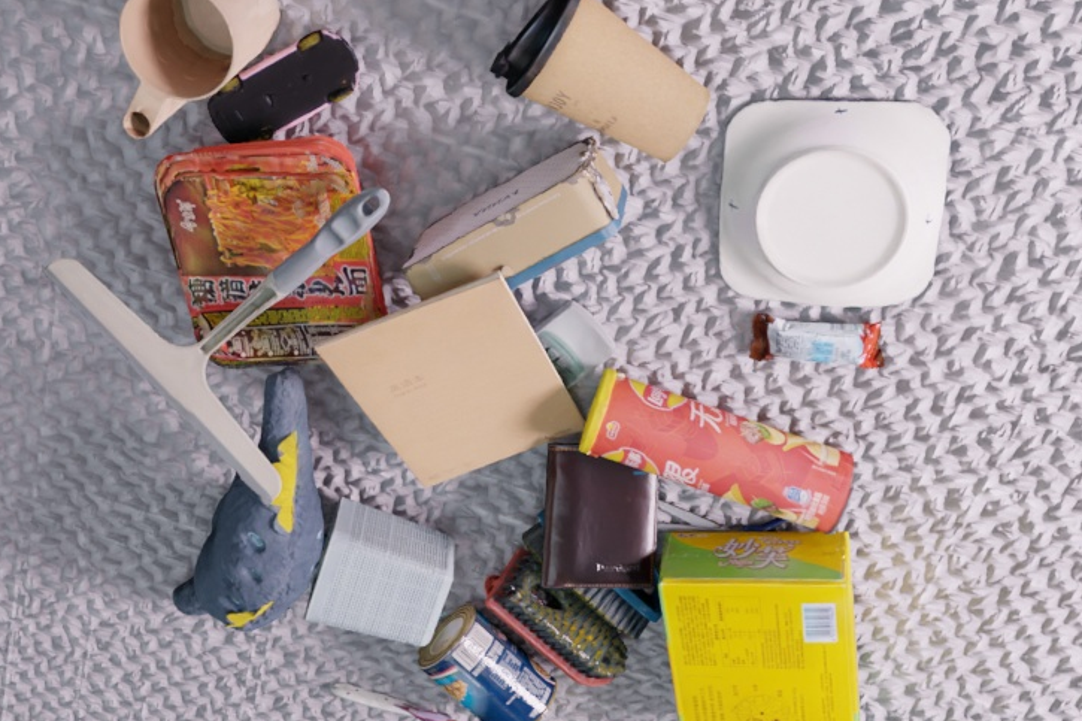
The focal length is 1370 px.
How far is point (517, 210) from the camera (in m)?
1.00
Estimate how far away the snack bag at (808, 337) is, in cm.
106.3
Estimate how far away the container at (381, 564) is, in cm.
119.7
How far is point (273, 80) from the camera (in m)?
1.01
